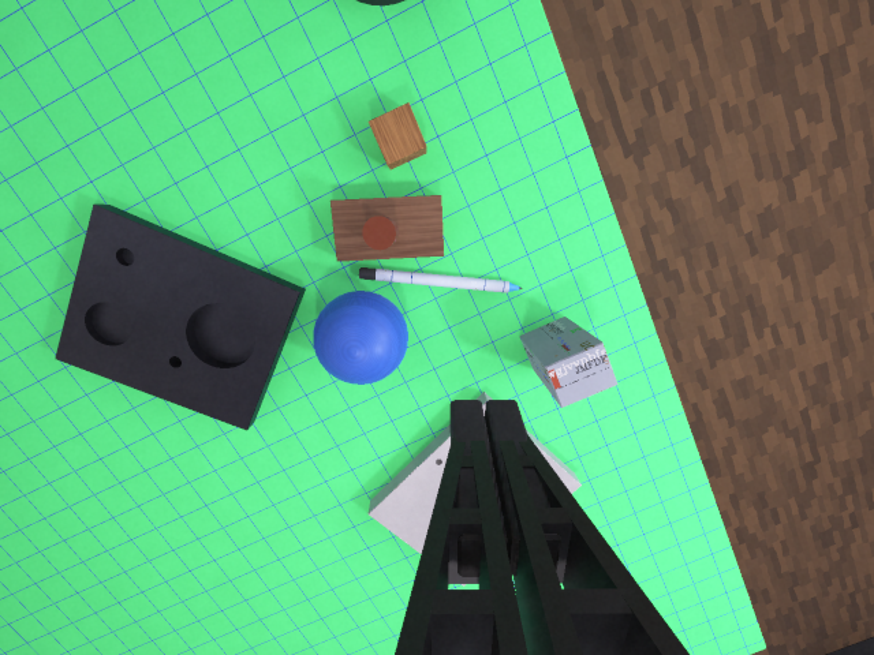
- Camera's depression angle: 75 degrees
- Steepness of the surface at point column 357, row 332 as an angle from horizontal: 22 degrees
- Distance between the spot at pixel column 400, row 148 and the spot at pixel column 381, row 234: 2.4 inches
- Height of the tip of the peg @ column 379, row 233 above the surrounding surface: 1.2 inches
